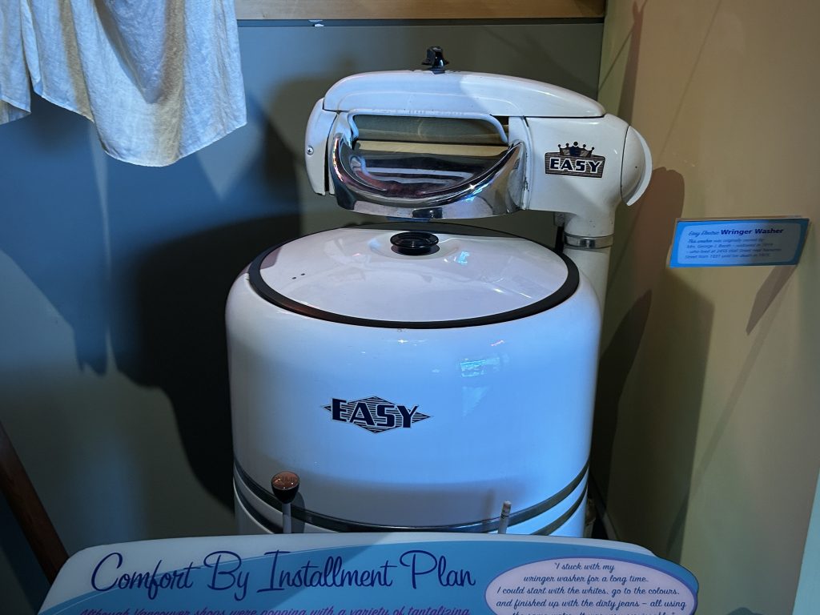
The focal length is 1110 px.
the wringer washer at pixel (433, 314) span across: 0.55 metres.
the blue information placard at pixel (738, 242) depth estimate: 1.57 metres.
the blue information placard at pixel (738, 242) longest dimension: 0.19 metres.
the washing machine lid at pixel (413, 276) max extent: 0.53 metres.
